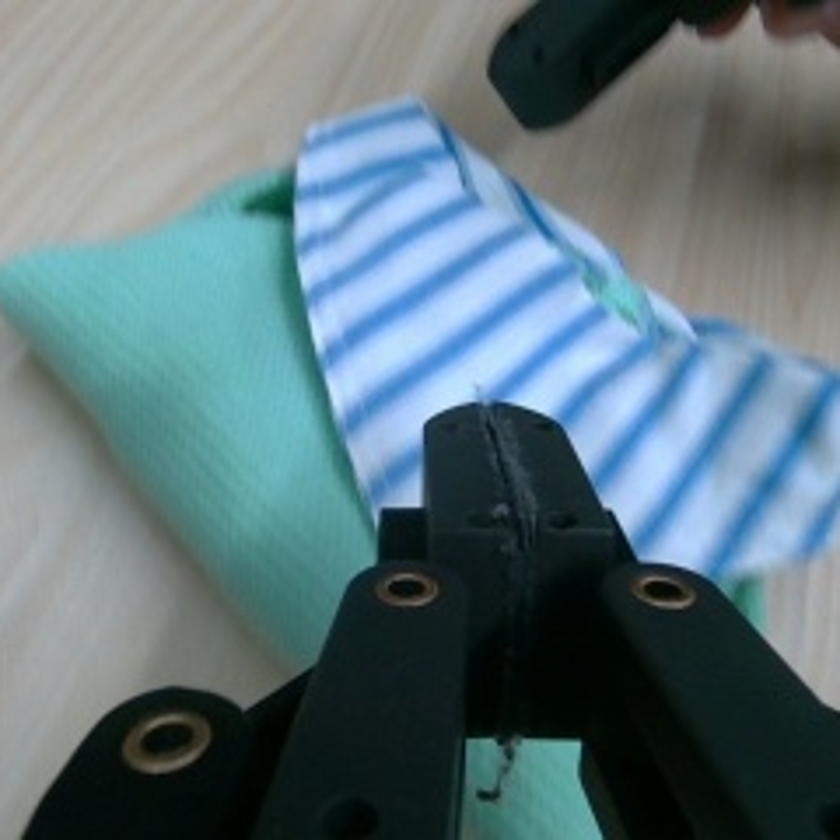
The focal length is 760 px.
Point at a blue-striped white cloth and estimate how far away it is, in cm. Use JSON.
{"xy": [400, 190], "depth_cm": 17.8}
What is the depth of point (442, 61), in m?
0.259
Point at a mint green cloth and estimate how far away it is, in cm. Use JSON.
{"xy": [159, 316], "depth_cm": 15.6}
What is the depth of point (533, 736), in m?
0.079
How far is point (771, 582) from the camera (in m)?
0.183
